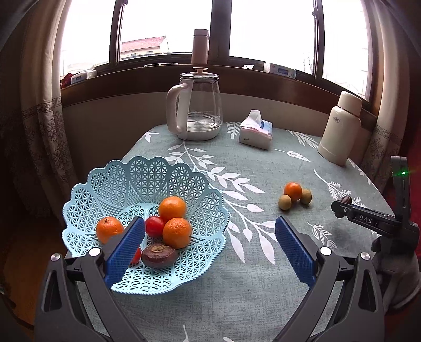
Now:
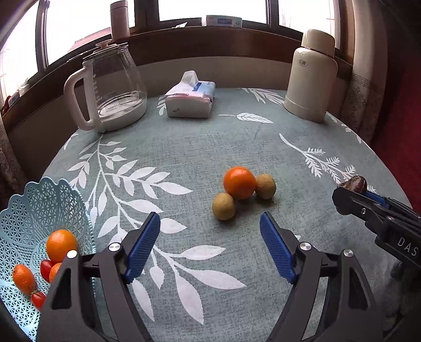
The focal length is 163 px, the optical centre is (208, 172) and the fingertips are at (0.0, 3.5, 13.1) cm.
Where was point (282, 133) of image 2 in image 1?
[316, 169]
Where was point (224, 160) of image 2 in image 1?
[281, 179]
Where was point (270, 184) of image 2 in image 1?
[309, 195]
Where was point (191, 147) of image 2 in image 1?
[261, 167]
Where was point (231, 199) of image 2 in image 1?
[290, 198]
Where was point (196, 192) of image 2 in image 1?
[267, 193]
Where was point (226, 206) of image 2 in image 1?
[287, 201]
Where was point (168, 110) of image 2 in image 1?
[240, 137]
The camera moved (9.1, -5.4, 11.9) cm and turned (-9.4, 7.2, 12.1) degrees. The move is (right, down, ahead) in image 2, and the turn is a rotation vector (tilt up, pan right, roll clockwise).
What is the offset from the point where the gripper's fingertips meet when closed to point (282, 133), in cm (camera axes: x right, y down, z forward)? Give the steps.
In image 1: (316, 169)
Lens distortion: too large to triangulate
Estimated depth ≈ 27.7 cm
Right of the camera ≈ 13.9 cm
Down from the camera ≈ -7.3 cm
Offset = (right, down, depth) − fingertips = (13.9, -7.3, 27.7) − (0.0, 3.5, 13.1) = (13.9, -10.8, 14.6) cm
Between the fingers? no
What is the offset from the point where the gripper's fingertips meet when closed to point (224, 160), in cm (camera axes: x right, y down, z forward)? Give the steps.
In image 1: (281, 179)
Lens distortion: too large to triangulate
Estimated depth ≈ 23.0 cm
Right of the camera = (x − centre x) × depth ÷ focal length = (224 − 208) × 23.0 ÷ 163 = 2.3 cm
Down from the camera = (y − centre y) × depth ÷ focal length = (160 − 172) × 23.0 ÷ 163 = -1.7 cm
Offset = (right, down, depth) − fingertips = (2.3, -1.7, 23.0) − (0.0, 3.5, 13.1) = (2.3, -5.2, 9.9) cm
Between the fingers? no
